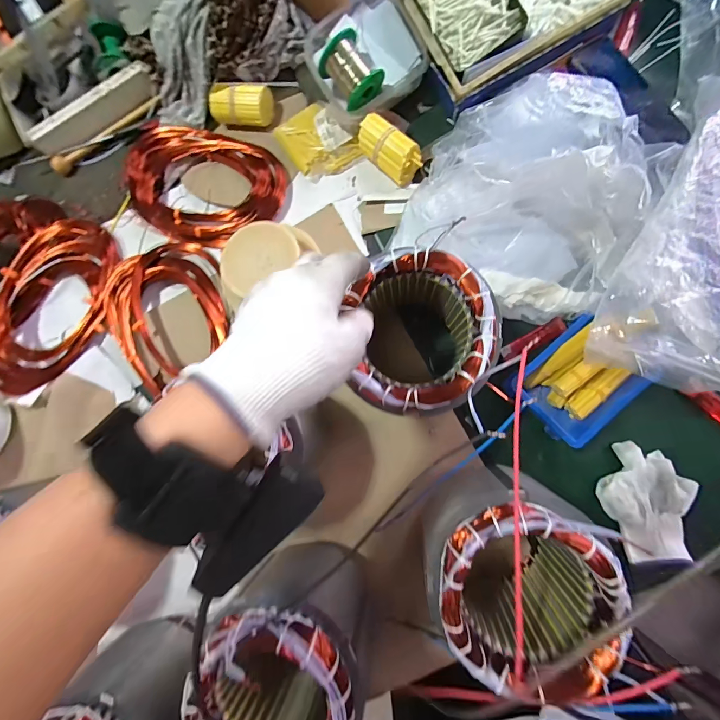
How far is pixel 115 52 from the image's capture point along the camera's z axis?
0.486 meters

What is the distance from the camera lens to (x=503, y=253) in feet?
1.353

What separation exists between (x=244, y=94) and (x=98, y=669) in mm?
691

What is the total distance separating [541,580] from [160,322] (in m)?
0.576

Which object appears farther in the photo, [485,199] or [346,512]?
[346,512]

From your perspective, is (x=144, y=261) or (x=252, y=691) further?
(x=144, y=261)

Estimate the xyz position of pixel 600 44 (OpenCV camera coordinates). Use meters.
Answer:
(0.298, -0.390, 0.431)

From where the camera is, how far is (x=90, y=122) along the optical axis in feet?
1.721

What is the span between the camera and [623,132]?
363 mm

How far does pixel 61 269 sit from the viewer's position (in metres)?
0.537

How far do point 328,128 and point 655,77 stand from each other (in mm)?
419

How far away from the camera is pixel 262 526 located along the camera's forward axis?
0.165m

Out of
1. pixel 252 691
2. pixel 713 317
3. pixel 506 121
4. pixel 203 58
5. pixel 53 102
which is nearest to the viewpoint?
pixel 713 317

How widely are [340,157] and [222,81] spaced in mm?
194

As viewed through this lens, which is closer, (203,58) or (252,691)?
(252,691)

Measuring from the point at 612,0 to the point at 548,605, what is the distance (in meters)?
0.653

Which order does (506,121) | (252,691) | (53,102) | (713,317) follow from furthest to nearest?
(53,102) > (506,121) > (252,691) > (713,317)

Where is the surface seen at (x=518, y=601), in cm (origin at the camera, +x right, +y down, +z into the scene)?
(11.8, 17.9, 25.8)

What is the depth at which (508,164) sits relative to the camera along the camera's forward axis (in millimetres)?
415

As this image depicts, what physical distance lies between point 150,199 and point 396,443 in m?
0.484

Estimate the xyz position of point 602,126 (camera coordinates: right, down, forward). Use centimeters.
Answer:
(26.2, -25.3, 37.7)

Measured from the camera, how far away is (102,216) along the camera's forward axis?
548 millimetres

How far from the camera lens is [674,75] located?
1.400ft
